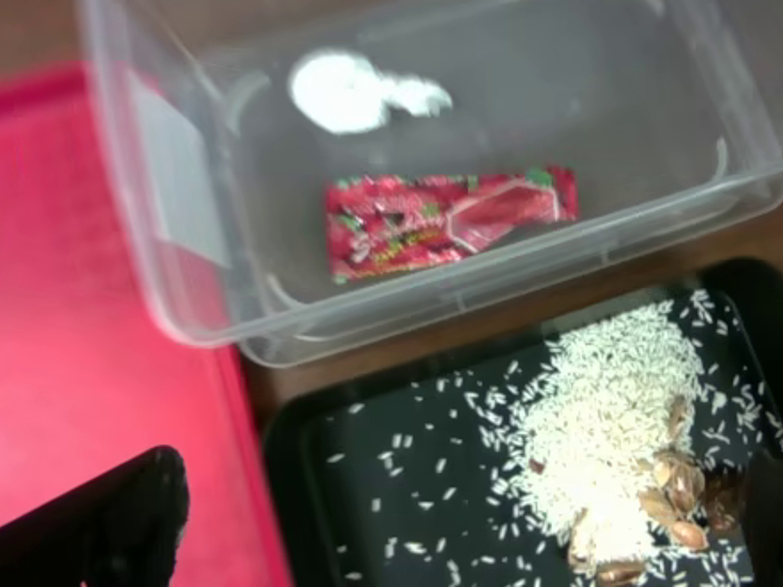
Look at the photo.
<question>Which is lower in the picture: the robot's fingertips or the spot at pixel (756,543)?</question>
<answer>the spot at pixel (756,543)</answer>
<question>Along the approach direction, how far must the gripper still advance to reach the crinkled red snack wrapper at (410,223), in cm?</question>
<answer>22.7 centimeters</answer>
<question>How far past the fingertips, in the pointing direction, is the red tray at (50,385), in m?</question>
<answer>0.175 meters</answer>
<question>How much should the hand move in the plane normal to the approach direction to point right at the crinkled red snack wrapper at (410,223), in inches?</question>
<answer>left by 1.2 inches and down by 1.6 inches</answer>
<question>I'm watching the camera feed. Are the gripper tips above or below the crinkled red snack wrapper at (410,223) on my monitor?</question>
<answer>below</answer>
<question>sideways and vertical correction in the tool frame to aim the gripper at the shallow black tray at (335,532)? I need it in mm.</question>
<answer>left by 65 millimeters and down by 173 millimeters</answer>
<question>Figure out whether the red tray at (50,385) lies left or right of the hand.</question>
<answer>left</answer>
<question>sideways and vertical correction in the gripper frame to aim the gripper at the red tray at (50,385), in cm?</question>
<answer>left by 21.9 centimeters and down by 11.2 centimeters</answer>
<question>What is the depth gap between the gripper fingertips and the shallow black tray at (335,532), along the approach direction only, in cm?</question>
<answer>13.6 centimeters</answer>
